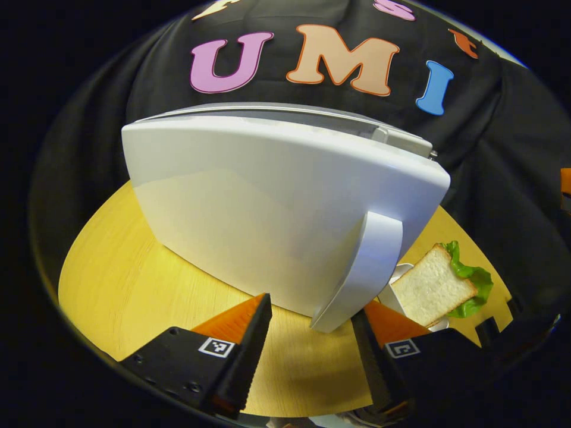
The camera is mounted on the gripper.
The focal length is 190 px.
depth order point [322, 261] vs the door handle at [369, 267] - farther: point [322, 261]
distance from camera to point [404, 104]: 45.2 cm
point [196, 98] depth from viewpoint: 51.4 cm
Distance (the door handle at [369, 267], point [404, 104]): 68.8 cm
